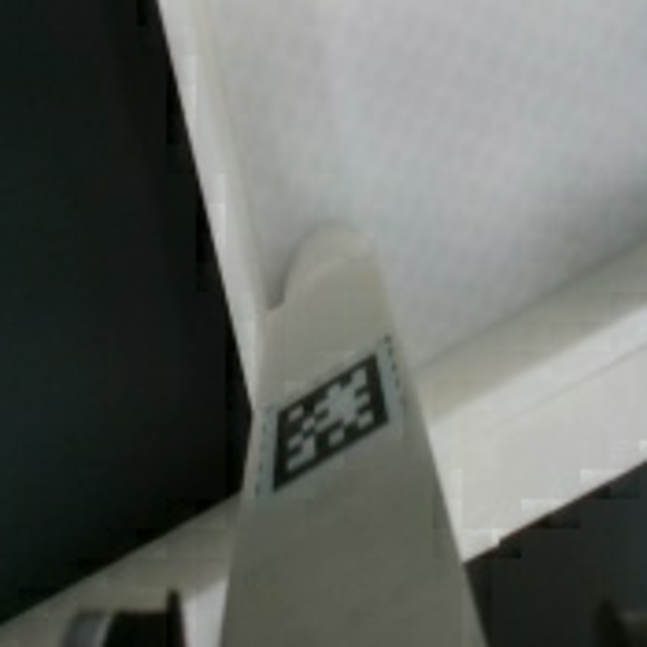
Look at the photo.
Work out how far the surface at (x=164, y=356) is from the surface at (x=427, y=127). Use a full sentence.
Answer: The straight-line distance between the surface at (x=164, y=356) and the surface at (x=427, y=127) is 9.1 cm.
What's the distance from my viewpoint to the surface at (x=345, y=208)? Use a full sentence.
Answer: Along the camera's viewing axis, the surface at (x=345, y=208) is 18.0 cm out.
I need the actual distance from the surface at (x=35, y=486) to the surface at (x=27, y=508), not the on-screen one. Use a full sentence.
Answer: The vector from the surface at (x=35, y=486) to the surface at (x=27, y=508) has a length of 0.5 cm.
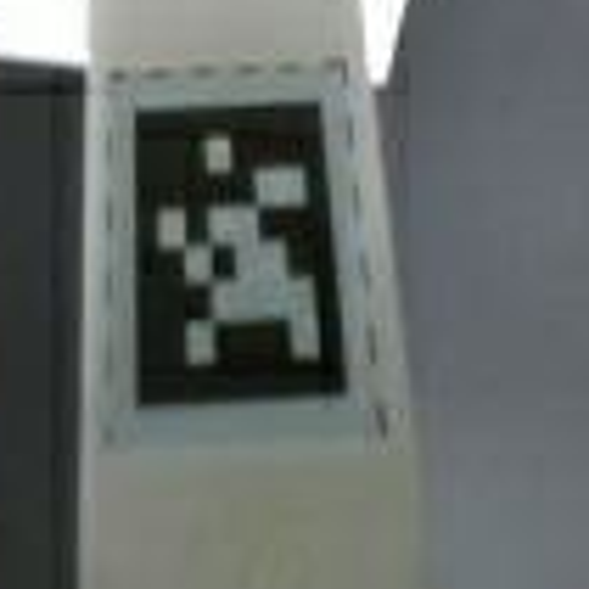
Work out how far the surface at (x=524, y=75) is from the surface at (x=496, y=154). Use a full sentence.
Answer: The straight-line distance between the surface at (x=524, y=75) and the surface at (x=496, y=154) is 1.6 cm.
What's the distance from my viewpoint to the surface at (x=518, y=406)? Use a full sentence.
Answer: Along the camera's viewing axis, the surface at (x=518, y=406) is 29.7 cm out.
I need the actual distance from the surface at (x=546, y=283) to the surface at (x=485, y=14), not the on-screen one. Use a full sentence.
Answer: The vector from the surface at (x=546, y=283) to the surface at (x=485, y=14) has a length of 6.7 cm.
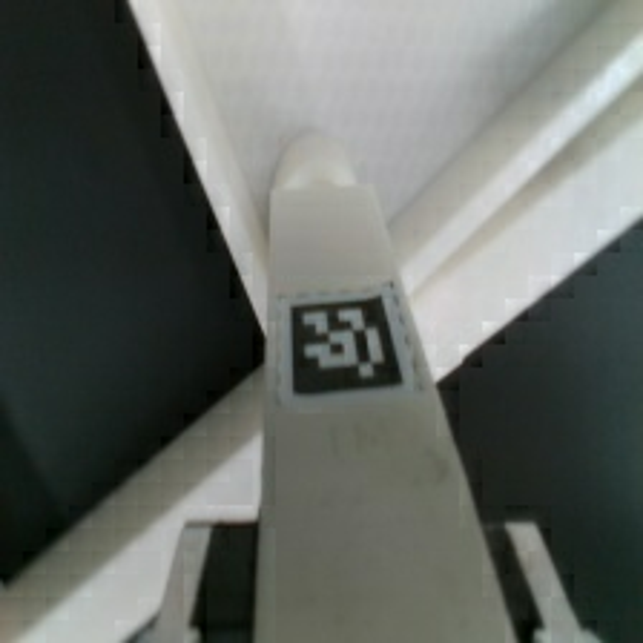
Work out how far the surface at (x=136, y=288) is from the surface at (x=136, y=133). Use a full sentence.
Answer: The straight-line distance between the surface at (x=136, y=288) and the surface at (x=136, y=133) is 3.4 cm.
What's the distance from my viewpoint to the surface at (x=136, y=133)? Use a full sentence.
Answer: Along the camera's viewing axis, the surface at (x=136, y=133) is 16.3 cm out.
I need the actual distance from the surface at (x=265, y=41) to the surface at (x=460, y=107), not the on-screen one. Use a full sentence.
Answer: The vector from the surface at (x=265, y=41) to the surface at (x=460, y=107) has a length of 7.4 cm.
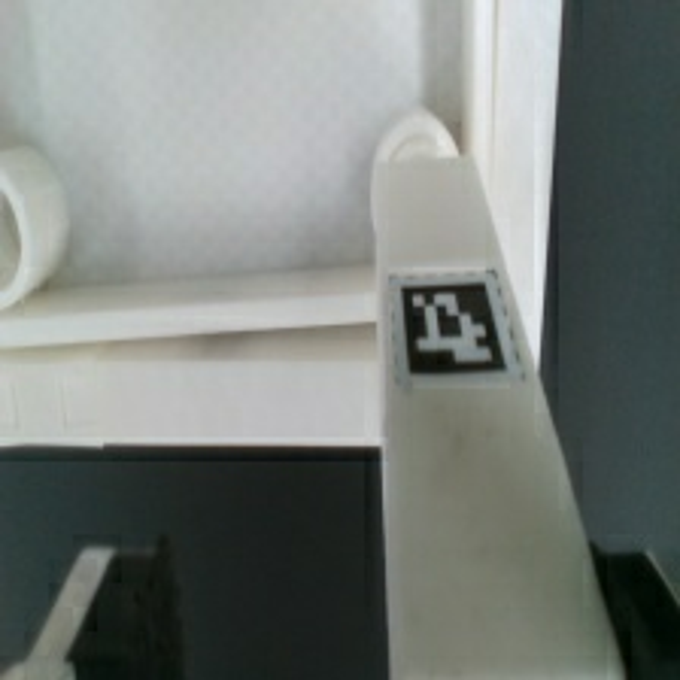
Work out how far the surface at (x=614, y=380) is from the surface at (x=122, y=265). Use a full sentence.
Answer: The straight-line distance between the surface at (x=614, y=380) and the surface at (x=122, y=265) is 21.8 cm.
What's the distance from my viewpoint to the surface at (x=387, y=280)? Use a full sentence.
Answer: Along the camera's viewing axis, the surface at (x=387, y=280) is 11.8 cm out.
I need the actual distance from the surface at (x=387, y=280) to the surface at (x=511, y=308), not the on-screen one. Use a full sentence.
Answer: The vector from the surface at (x=387, y=280) to the surface at (x=511, y=308) has a length of 2.9 cm.
